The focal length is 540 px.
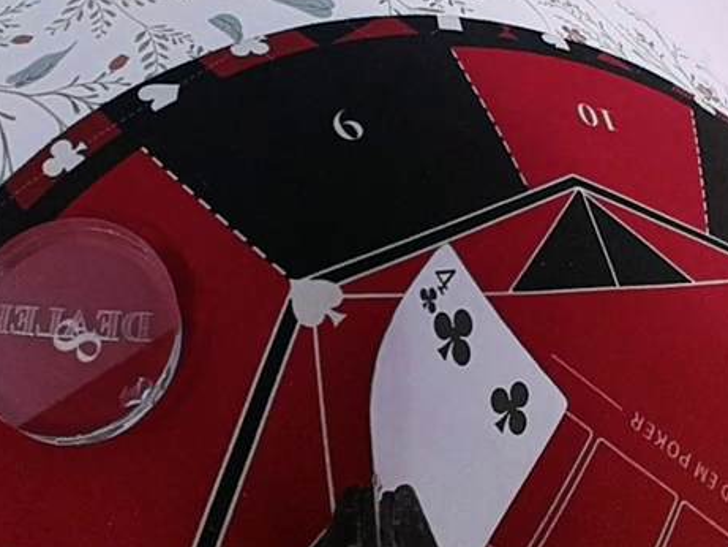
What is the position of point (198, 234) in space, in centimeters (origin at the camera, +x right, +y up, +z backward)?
(-4.7, 1.1, -14.9)

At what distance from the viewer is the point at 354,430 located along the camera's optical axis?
0.430ft

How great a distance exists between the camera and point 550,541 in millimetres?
125

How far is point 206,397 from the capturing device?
0.418 feet

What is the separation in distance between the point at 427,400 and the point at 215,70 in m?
0.137

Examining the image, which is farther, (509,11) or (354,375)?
(509,11)

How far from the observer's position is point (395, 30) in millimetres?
213

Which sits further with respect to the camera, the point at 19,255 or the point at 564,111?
the point at 564,111

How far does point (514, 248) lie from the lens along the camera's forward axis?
0.553ft

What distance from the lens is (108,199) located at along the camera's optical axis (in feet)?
0.485

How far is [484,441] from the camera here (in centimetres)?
12.6

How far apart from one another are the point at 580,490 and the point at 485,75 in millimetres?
163

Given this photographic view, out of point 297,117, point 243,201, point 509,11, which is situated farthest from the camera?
point 509,11

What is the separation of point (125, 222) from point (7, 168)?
0.051 metres

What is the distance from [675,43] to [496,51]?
0.516 ft

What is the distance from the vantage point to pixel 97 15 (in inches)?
7.47

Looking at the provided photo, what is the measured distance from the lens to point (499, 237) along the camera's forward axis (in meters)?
0.170

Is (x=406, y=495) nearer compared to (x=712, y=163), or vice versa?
(x=406, y=495)

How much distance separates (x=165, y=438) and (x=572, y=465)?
0.352 ft

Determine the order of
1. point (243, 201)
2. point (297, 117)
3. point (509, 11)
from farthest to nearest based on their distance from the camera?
1. point (509, 11)
2. point (297, 117)
3. point (243, 201)

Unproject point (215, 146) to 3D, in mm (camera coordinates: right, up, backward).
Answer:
(-48, 40, -165)

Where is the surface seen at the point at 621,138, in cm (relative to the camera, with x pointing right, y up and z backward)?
(11.2, 5.7, -21.0)

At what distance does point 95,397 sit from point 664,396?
16.4 cm
